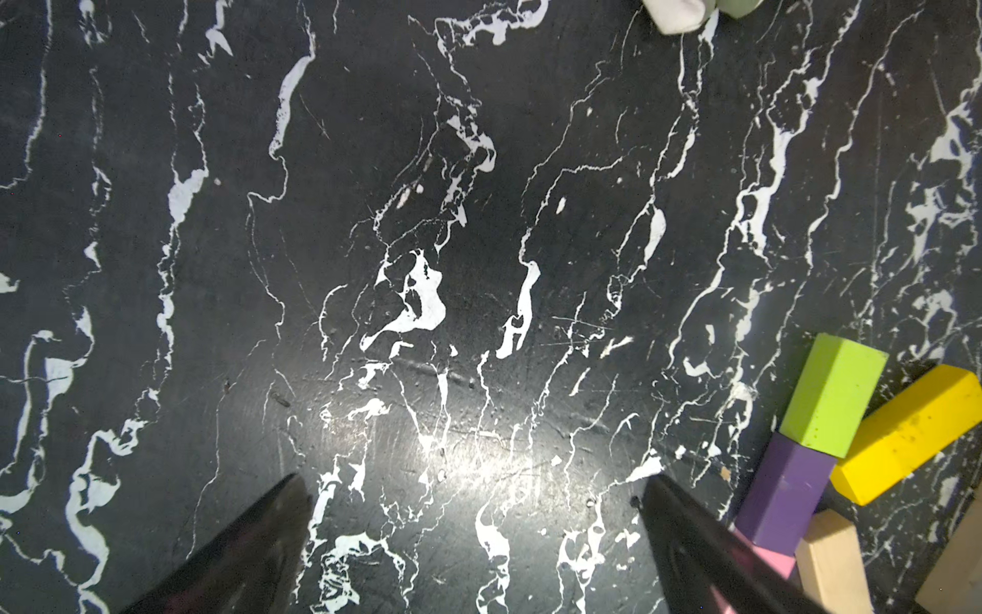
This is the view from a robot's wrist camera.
Input: Lateral shift needed to align the end effector with the block @ (844, 365)? Give it in m.
Output: 0.200 m right
Input: Project the fingertip-to-block @ (844, 365) vector onto the approach axis: how long is it? Give it in m.
Output: approximately 0.091 m
